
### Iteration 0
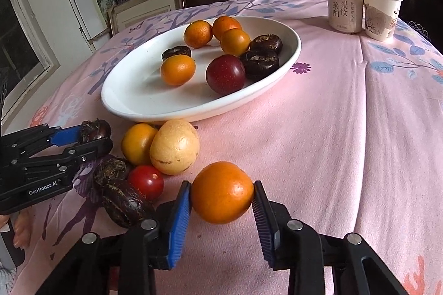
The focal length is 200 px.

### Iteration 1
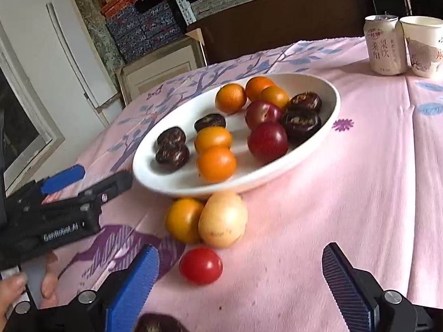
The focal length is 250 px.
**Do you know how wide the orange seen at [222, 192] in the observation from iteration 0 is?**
Approximately 3.5 centimeters

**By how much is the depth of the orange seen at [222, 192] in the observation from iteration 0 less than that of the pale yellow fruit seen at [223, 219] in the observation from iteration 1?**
7.5 centimeters

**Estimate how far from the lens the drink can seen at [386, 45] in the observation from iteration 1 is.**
Approximately 27.6 centimeters

